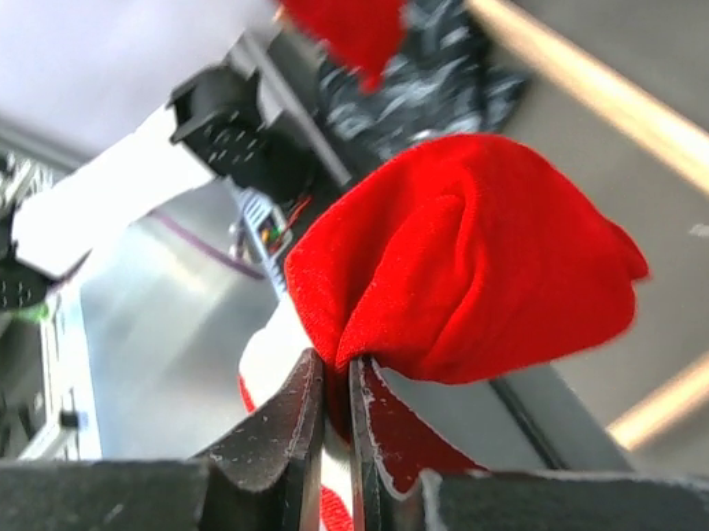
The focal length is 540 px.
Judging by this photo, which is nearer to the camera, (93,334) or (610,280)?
(610,280)

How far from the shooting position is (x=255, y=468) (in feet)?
0.231

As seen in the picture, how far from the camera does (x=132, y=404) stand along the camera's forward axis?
2.165 ft

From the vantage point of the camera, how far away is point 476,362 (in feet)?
0.462

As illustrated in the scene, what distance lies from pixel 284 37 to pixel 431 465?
27.28 inches

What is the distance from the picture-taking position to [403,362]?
135mm

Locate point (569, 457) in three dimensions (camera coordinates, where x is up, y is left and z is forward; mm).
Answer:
(-117, -131, 322)

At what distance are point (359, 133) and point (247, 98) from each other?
12.3cm

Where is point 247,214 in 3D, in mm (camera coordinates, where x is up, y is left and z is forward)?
(57, 120, 608)

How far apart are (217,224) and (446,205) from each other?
1.771 ft

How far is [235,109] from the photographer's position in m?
0.438

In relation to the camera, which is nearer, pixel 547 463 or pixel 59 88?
pixel 547 463

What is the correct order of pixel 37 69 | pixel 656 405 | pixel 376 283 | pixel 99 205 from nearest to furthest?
pixel 376 283
pixel 656 405
pixel 99 205
pixel 37 69

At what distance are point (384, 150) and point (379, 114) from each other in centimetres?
4.2

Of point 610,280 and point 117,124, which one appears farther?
point 117,124

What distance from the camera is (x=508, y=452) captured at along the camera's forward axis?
0.344 m

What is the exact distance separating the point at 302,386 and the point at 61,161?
2.497 ft

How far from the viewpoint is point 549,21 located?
0.423m

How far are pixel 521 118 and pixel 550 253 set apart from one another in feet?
0.963

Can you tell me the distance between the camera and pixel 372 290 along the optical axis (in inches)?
5.53

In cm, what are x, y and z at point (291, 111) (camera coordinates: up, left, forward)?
(17.4, 7.1, 61.4)

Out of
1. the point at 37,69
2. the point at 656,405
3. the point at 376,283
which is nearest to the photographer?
the point at 376,283

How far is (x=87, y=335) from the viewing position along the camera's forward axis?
79.7cm
